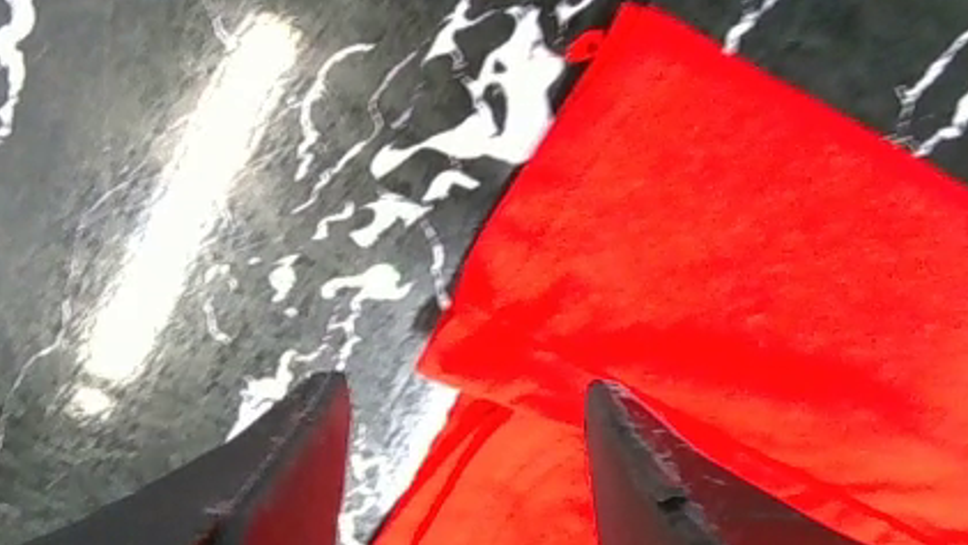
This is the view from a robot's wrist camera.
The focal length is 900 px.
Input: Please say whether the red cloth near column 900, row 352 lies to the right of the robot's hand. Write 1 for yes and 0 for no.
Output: 1
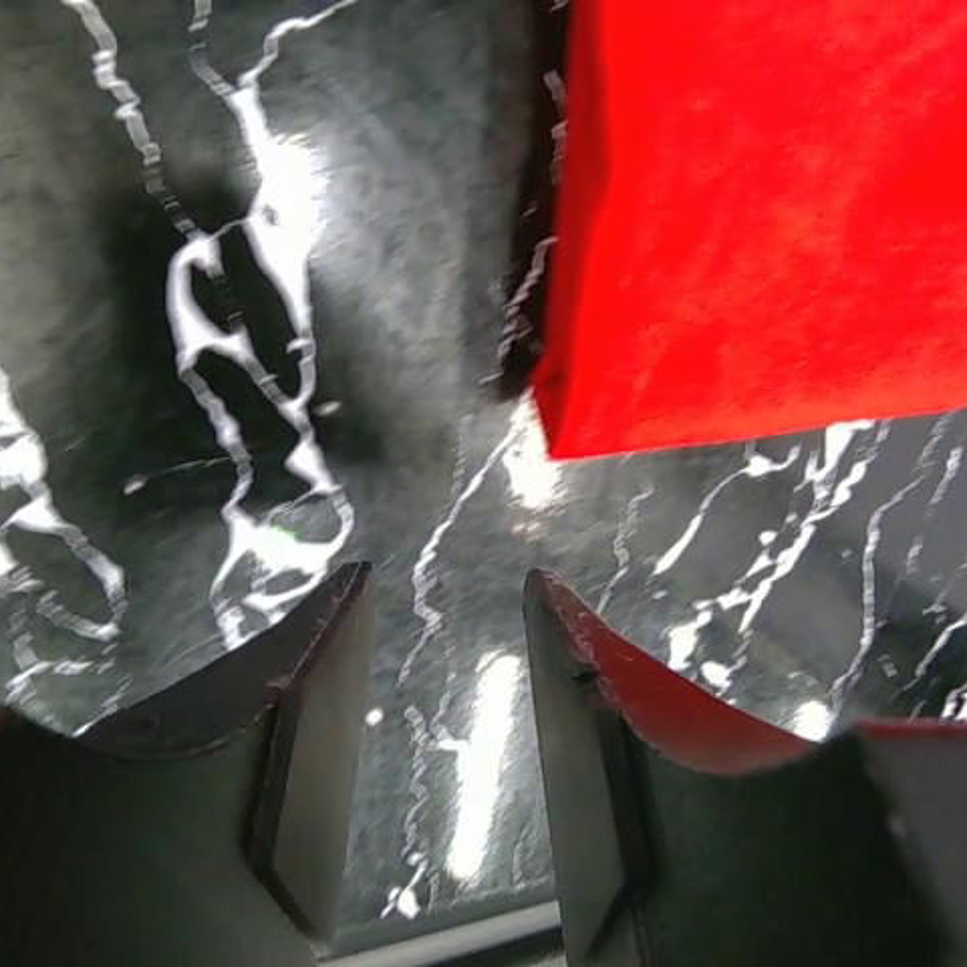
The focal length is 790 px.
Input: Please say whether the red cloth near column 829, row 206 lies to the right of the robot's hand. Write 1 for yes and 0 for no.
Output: 1
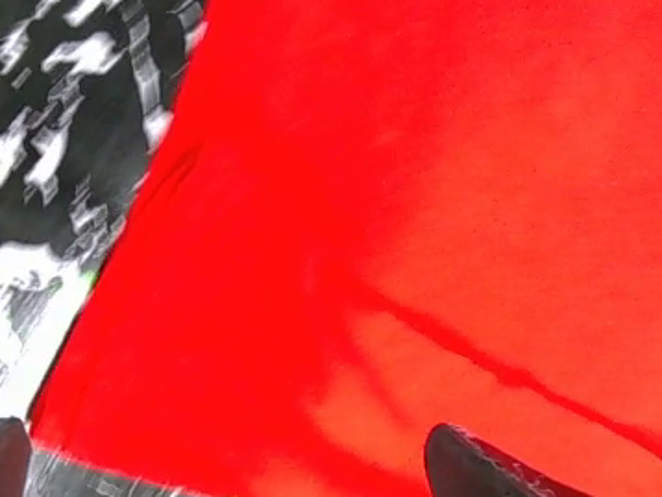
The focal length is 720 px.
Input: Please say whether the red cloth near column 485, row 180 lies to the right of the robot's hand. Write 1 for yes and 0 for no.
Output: 1
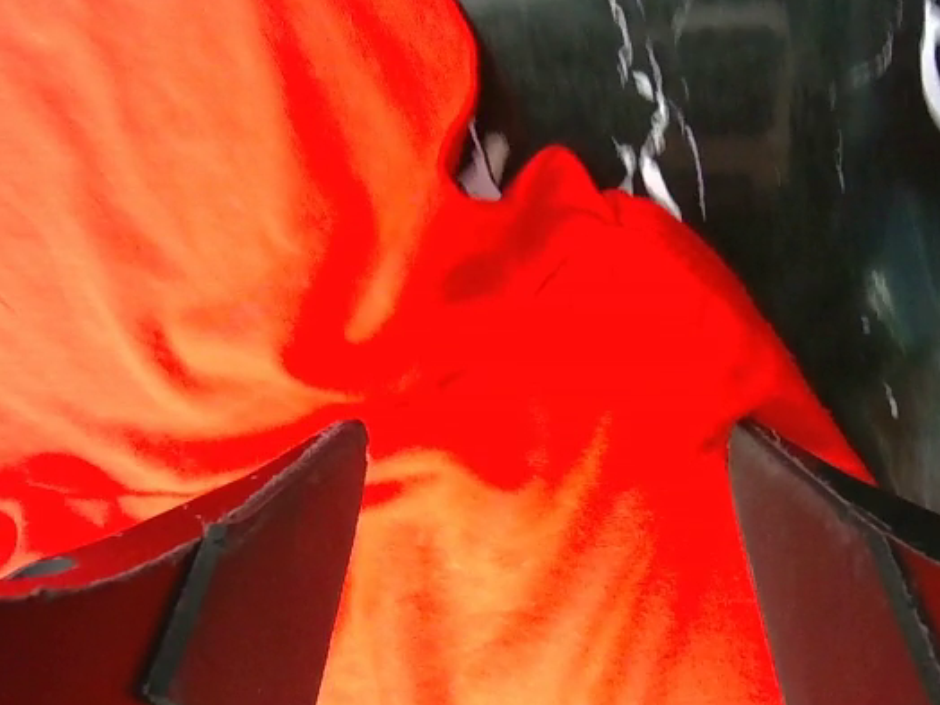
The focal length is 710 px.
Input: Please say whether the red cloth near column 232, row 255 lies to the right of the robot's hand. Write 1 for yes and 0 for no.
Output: 0
